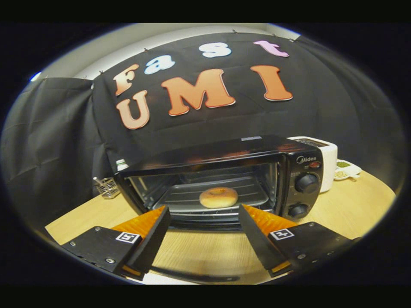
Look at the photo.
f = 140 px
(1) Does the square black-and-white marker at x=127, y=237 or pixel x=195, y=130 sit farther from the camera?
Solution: pixel x=195, y=130
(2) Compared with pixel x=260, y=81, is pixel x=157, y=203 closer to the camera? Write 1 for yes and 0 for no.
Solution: 1
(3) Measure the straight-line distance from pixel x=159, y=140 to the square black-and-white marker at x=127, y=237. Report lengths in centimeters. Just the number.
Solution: 81.7
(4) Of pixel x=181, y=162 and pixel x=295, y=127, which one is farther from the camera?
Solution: pixel x=295, y=127
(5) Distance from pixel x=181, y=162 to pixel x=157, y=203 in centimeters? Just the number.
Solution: 16.5
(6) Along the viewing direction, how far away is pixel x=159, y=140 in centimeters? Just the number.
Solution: 83.0
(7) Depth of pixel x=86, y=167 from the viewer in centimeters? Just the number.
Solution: 79.5
